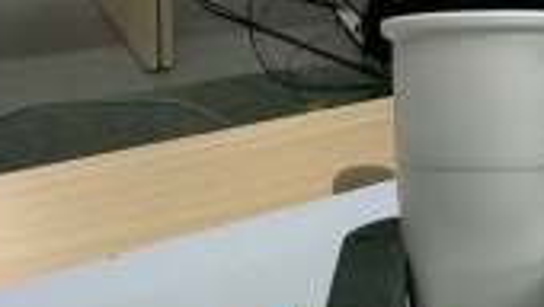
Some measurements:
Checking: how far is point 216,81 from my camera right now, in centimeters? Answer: around 186.7 centimeters
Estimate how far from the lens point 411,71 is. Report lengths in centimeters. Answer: around 8.2 centimeters
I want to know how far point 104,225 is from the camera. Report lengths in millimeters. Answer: around 370 millimeters
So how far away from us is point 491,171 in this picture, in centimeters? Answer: around 7.7 centimeters
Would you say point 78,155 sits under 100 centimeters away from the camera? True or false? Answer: false
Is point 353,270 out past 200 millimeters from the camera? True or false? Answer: false
